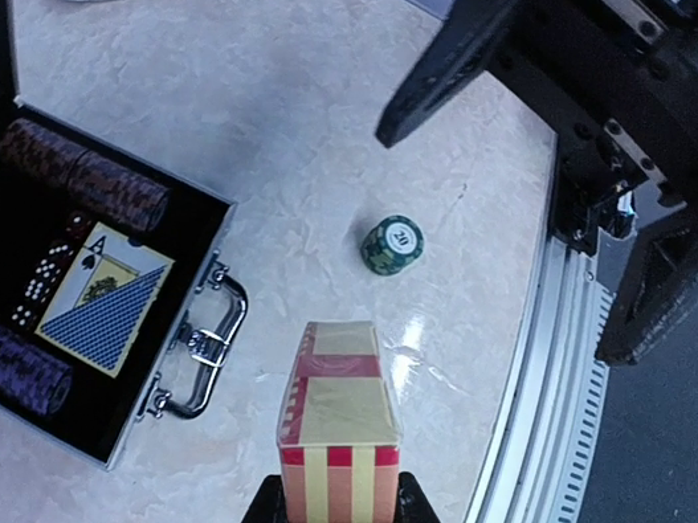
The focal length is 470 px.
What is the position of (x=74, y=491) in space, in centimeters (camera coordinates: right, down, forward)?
(-18.2, 15.5, 24.9)

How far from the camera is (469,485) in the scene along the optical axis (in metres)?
0.345

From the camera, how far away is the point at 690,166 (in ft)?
0.411

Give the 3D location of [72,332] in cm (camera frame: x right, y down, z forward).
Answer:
(-17.8, 4.6, 26.4)

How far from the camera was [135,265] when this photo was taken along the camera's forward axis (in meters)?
0.294

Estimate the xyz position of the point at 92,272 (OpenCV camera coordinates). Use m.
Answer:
(-0.172, 0.007, 0.282)

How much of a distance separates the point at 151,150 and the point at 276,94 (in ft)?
0.423

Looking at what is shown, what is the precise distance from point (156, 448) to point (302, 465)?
260 millimetres

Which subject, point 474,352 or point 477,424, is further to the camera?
point 474,352

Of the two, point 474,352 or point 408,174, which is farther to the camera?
point 408,174

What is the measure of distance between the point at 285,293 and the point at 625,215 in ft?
1.485

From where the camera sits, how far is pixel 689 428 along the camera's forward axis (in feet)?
1.494

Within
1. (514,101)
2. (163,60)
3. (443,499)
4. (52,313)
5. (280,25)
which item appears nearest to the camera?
(52,313)

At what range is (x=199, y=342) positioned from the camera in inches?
11.67

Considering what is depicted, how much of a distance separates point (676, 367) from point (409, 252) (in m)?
0.406

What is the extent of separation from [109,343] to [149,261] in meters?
0.062

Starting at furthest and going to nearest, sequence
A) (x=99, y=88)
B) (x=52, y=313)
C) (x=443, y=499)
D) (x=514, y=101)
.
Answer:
(x=514, y=101) > (x=99, y=88) > (x=443, y=499) > (x=52, y=313)

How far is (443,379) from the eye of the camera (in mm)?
371

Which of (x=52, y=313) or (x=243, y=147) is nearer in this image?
(x=52, y=313)

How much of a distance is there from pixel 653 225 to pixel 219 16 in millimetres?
445

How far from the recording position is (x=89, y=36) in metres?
0.370

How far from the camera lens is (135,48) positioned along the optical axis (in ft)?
1.255

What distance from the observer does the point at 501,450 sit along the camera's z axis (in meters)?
0.365
